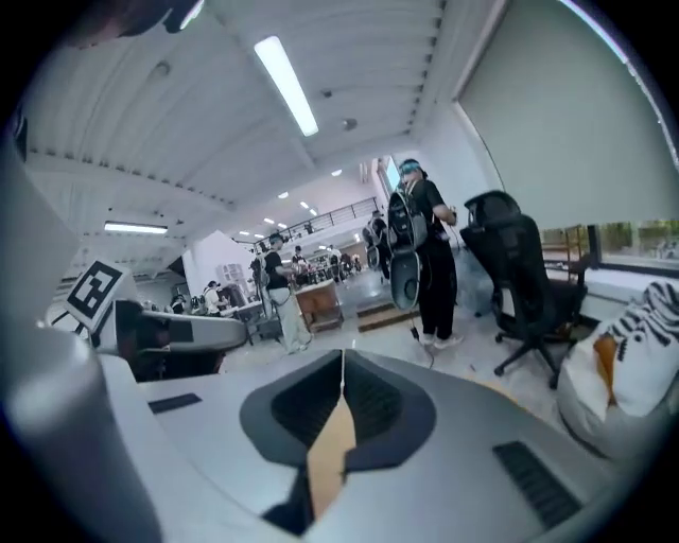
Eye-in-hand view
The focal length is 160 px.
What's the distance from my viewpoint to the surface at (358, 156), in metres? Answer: Around 2.5 m.
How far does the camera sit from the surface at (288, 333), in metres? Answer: Its depth is about 2.1 m.
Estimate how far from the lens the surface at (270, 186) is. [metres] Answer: Around 2.8 m.
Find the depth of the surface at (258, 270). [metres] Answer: The camera is 2.0 m from the surface at (258, 270).
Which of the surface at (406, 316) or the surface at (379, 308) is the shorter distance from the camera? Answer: Closer: the surface at (406, 316)
